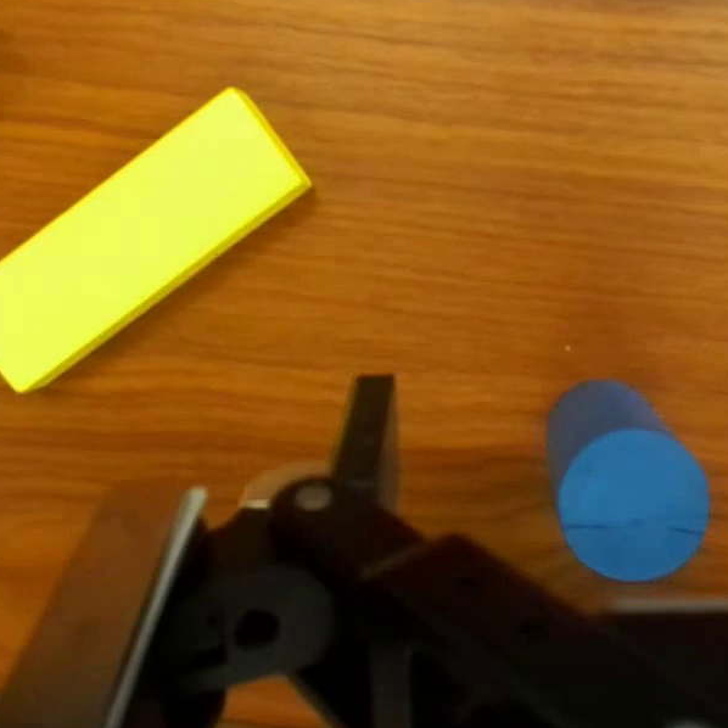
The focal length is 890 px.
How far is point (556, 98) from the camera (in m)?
0.236
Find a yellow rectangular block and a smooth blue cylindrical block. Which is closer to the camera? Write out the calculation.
Yellow rectangular block: pixel (217, 178), depth ≈ 22.6 cm
Smooth blue cylindrical block: pixel (628, 479), depth ≈ 19.3 cm
Depths: 19.3 < 22.6
Closer: smooth blue cylindrical block
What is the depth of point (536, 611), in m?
0.089
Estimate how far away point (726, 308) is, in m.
0.239
